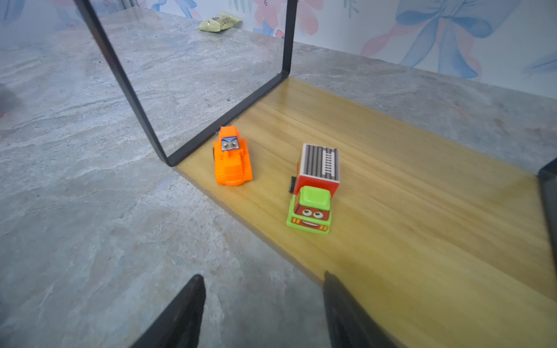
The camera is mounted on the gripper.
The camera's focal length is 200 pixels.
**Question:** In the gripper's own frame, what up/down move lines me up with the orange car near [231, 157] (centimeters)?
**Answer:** Up 2.9 centimeters

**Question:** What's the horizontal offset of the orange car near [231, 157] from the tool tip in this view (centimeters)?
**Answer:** Left 2.3 centimeters

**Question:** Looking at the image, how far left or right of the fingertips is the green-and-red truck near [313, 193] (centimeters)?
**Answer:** Right 3.4 centimeters

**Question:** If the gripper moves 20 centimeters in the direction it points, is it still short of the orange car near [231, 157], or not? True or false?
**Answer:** False

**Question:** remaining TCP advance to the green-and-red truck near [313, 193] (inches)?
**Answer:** Approximately 1.8 inches

